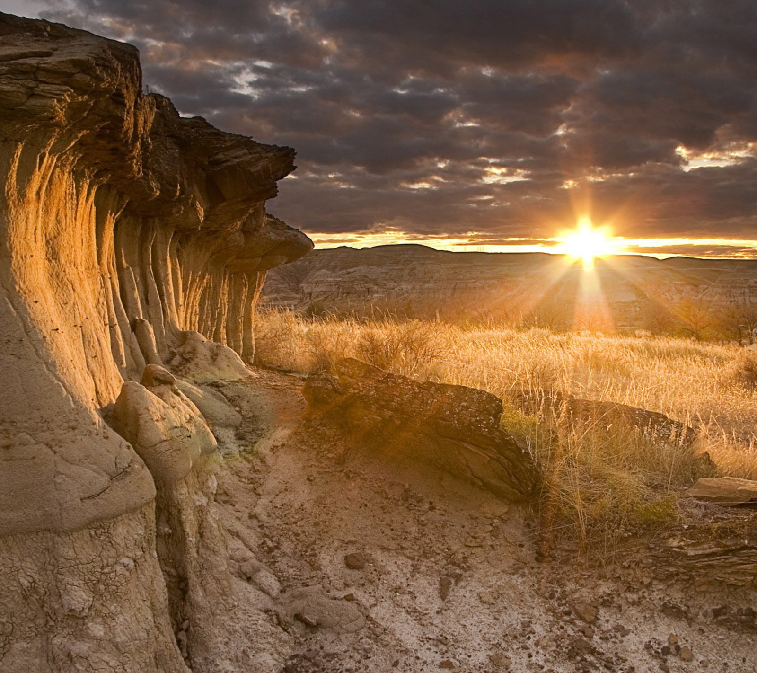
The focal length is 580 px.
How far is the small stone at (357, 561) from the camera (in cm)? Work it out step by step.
Edge pixels: (344, 561), (367, 561)
True span: about 18.7 cm
Span in the image = 367 - 344 = 23 px
Distance from the camera = focal length * true span / span in the image = 580 * 18.7 / 23 = 471.6 cm
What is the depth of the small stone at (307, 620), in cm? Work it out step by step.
Edge pixels: (294, 614), (318, 624)
True span: about 18.6 cm
Span in the image = sqrt((318 - 294)^2 + (624 - 614)^2) = 26 px
Distance from the camera = focal length * true span / span in the image = 580 * 18.6 / 26 = 414.9 cm
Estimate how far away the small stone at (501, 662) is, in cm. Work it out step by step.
Edge pixels: (489, 660), (511, 660)
True span: about 14.7 cm
Span in the image = 511 - 489 = 22 px
Distance from the camera = focal length * true span / span in the image = 580 * 14.7 / 22 = 387.5 cm
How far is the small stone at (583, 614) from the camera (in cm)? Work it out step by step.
Edge pixels: (573, 611), (598, 611)
True span: about 18.3 cm
Span in the image = 598 - 573 = 25 px
Distance from the camera = focal length * true span / span in the image = 580 * 18.3 / 25 = 424.6 cm
